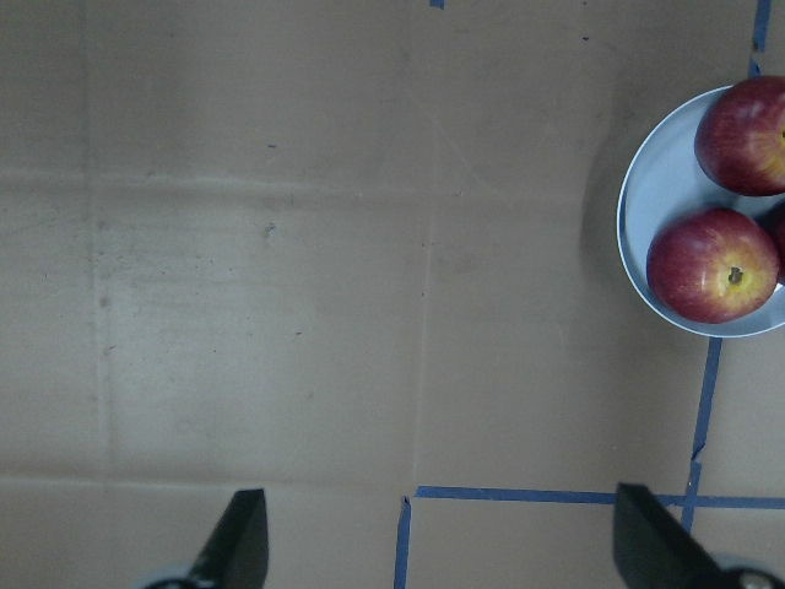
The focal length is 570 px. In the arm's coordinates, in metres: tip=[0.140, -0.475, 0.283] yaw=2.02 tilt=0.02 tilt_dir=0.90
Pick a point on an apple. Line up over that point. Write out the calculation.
Apple: pixel (713, 263)
Going straight down, the gripper lands at: (408, 328)
Offset right in the image ≈ 0.196 m
Offset up in the image ≈ 0.051 m
Image right, in the arm's axes = (cos(yaw), sin(yaw)) = (cos(2.02), sin(2.02)) = (-0.434, 0.901)
Image up, in the arm's axes = (-sin(yaw), cos(yaw)) = (-0.901, -0.434)
Move = offset right × image right + offset up × image up = 0.196 × (-0.434, 0.901) + 0.051 × (-0.901, -0.434) = (-0.131, 0.154) m
New position = tip + move = (0.140, -0.475) + (-0.131, 0.154) = (0.009, -0.321) m
Length of the move = √((-0.131)² + 0.154²) = 0.202 m
Lined up before moving (within 0.02 m)? 0.202 ≥ 0.02, so no
